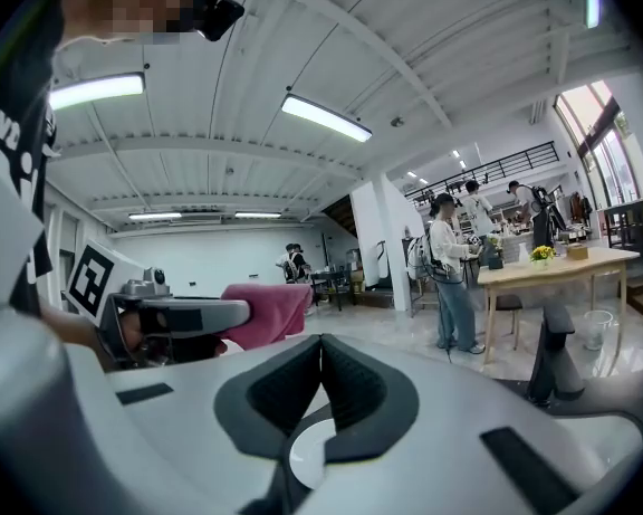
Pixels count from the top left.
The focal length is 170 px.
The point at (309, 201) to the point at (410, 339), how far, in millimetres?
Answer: Around 3949 millimetres
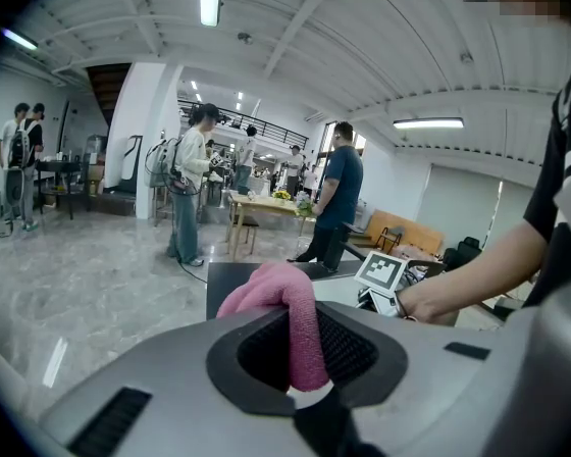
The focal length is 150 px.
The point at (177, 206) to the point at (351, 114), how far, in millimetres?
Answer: Around 3536 millimetres
